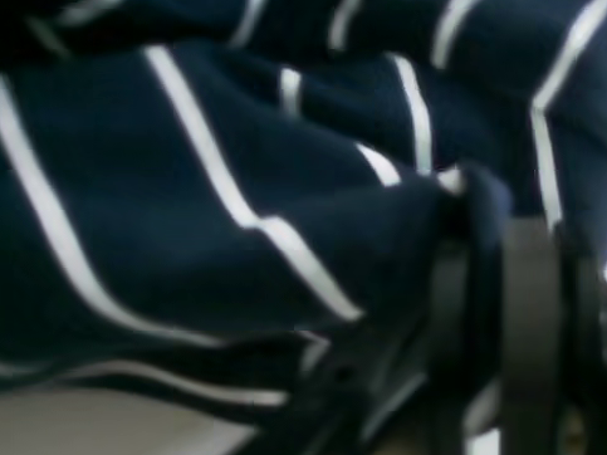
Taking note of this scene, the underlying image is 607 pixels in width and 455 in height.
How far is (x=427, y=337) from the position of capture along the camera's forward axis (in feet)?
0.30

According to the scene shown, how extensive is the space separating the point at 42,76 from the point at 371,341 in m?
0.09

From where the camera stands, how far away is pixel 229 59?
0.508 feet

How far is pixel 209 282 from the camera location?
0.14m

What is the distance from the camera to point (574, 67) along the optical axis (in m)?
0.16

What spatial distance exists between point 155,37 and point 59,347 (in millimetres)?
66

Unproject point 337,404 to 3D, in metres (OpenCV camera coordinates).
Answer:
(0.004, 0.020, 0.080)

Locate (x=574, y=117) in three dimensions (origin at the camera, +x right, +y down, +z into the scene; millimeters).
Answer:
(66, -28, 161)

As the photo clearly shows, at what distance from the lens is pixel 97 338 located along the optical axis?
142 millimetres

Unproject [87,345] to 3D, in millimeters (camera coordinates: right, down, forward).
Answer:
(-38, 23, 142)

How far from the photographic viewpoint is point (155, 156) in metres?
0.14

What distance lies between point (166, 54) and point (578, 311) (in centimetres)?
9.7

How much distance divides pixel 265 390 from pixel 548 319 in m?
0.08

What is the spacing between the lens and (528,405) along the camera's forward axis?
89 millimetres

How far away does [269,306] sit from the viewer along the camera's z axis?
136 millimetres

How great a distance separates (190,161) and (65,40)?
4.1 centimetres

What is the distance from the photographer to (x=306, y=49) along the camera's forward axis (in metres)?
0.17

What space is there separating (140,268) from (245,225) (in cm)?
2.0
